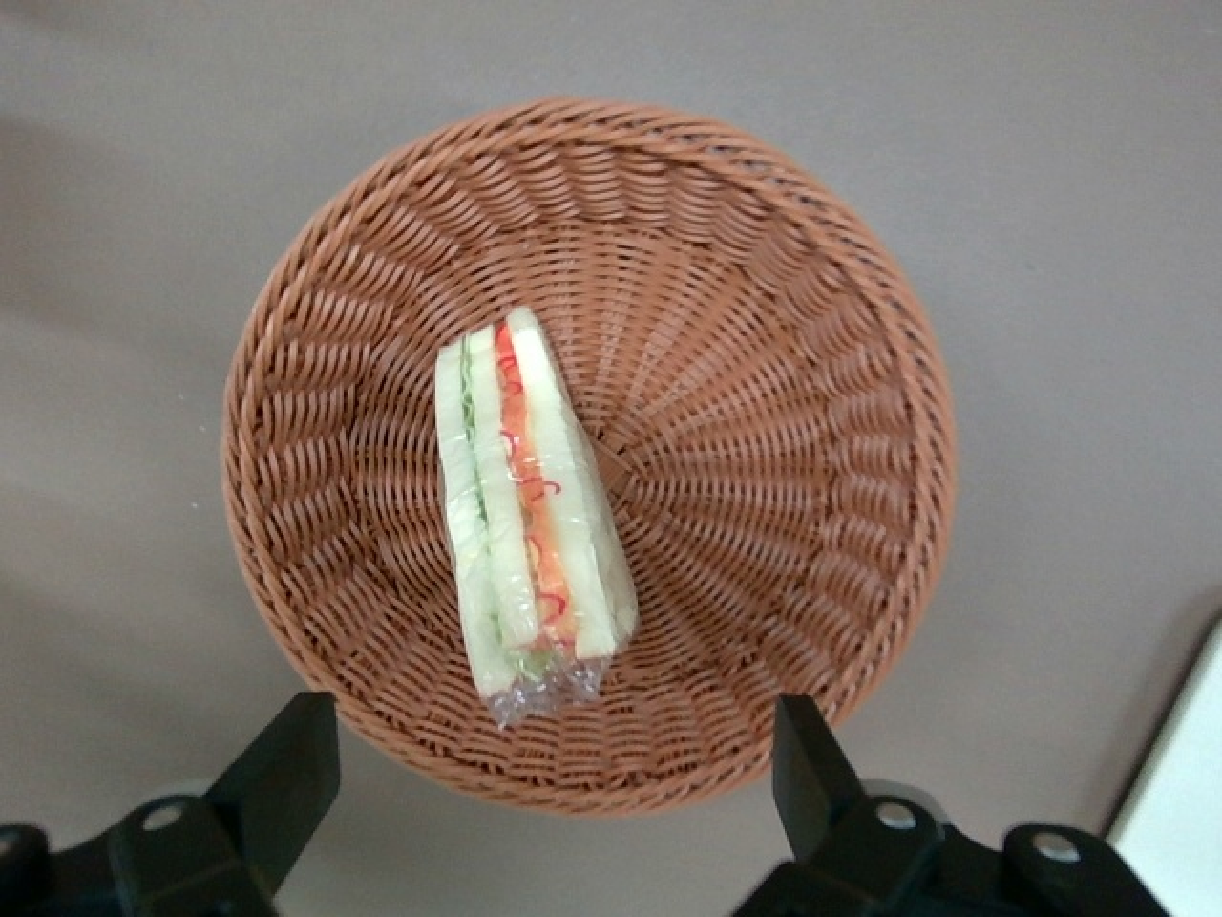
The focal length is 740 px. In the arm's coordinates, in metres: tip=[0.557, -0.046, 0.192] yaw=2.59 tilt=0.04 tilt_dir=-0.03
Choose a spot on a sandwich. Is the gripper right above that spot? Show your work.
Sandwich: pixel (531, 528)
Spot straight below the gripper: (584, 588)
Offset right in the image: about -0.018 m
Offset up in the image: about 0.016 m
Image right, in the arm's axes = (cos(yaw), sin(yaw)) = (cos(2.59), sin(2.59)) = (-0.852, 0.524)
Image up, in the arm's axes = (-sin(yaw), cos(yaw)) = (-0.524, -0.852)
Move = offset right * image right + offset up * image up = -0.018 * (-0.852, 0.524) + 0.016 * (-0.524, -0.852) = (0.007, -0.023) m
Goal = tip + move = (0.557, -0.046) + (0.007, -0.023) = (0.564, -0.069) m
Distance to move = sqrt(0.007^2 + (-0.023)^2) = 0.024 m
Lined up (within 0.02 m)? 0.024 >= 0.02, so no
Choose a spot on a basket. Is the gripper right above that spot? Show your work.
Basket: pixel (804, 381)
Spot straight below the gripper: (584, 588)
Offset right in the image: about 0.092 m
Offset up in the image: about 0.059 m
Image right, in the arm's axes = (cos(yaw), sin(yaw)) = (cos(2.59), sin(2.59)) = (-0.852, 0.524)
Image up, in the arm's axes = (-sin(yaw), cos(yaw)) = (-0.524, -0.852)
Move = offset right * image right + offset up * image up = 0.092 * (-0.852, 0.524) + 0.059 * (-0.524, -0.852) = (-0.109, -0.002) m
Goal = tip + move = (0.557, -0.046) + (-0.109, -0.002) = (0.448, -0.048) m
Distance to move = sqrt((-0.109)^2 + (-0.002)^2) = 0.109 m
Lined up (within 0.02 m)? 0.109 >= 0.02, so no
